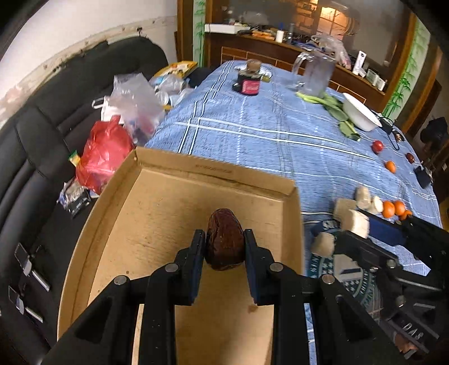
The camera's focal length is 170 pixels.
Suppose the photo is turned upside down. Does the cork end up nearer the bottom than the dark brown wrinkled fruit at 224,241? yes
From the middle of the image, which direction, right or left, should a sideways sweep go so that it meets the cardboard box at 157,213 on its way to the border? left
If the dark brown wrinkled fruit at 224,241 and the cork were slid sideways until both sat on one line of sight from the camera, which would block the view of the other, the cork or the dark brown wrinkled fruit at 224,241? the dark brown wrinkled fruit
